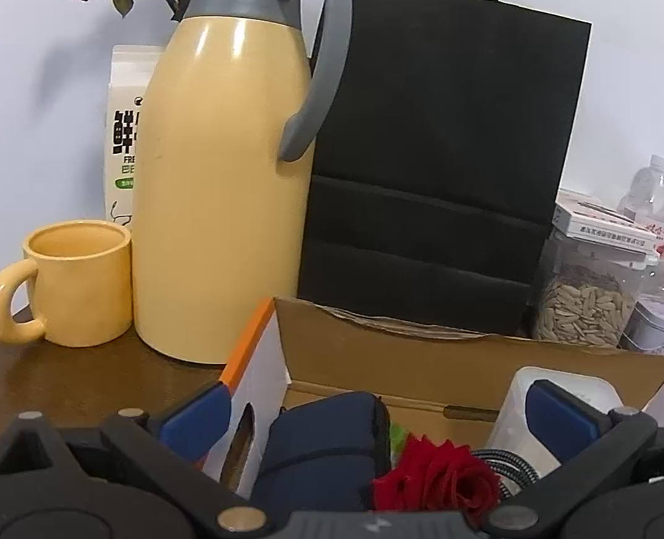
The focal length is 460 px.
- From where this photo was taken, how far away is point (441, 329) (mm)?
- 301 millimetres
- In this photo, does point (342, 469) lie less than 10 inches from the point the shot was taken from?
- Yep
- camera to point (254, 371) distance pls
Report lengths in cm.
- 24.7 centimetres
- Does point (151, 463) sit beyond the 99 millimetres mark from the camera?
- Nope
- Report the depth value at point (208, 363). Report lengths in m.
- 0.337 metres
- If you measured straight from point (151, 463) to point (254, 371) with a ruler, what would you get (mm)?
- 173 millimetres
